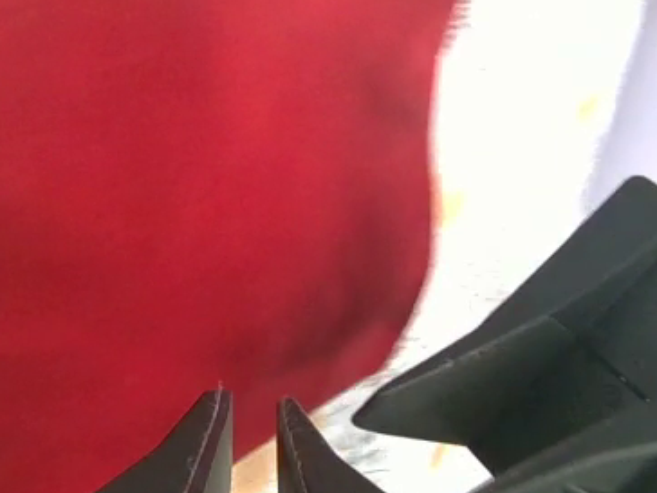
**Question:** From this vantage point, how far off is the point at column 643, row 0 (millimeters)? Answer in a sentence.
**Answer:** The point at column 643, row 0 is at a depth of 708 mm.

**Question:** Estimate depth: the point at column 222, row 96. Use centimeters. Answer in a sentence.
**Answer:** From the lens, the point at column 222, row 96 is about 19.5 cm away.

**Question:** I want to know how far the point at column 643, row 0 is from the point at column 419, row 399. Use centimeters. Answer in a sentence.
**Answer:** The estimated distance from the point at column 419, row 399 to the point at column 643, row 0 is 64.2 cm.

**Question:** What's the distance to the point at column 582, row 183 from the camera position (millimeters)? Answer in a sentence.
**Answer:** The point at column 582, row 183 has a depth from the camera of 693 mm.

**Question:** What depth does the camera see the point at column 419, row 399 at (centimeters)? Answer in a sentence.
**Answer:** In camera coordinates, the point at column 419, row 399 has a depth of 18.5 cm.

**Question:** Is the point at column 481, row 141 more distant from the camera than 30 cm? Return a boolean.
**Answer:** true

